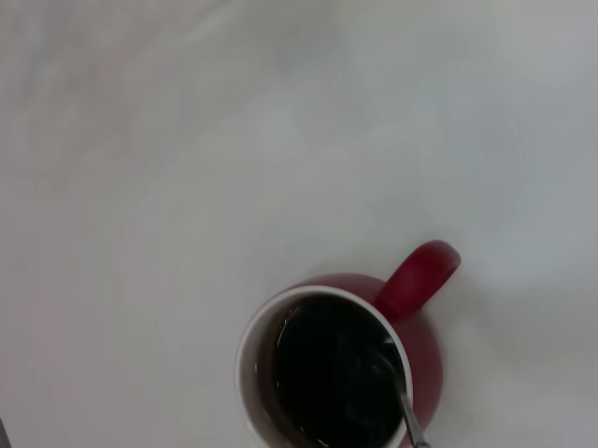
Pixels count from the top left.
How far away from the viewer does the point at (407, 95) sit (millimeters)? Approximately 329 mm.
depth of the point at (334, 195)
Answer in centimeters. Approximately 33.6 cm.
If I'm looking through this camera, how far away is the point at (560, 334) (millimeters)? The camera is 291 mm from the point at (560, 334).
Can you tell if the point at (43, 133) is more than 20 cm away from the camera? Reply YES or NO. YES
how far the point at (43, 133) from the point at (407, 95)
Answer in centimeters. Approximately 25.3 cm.
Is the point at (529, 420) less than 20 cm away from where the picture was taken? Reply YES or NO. NO
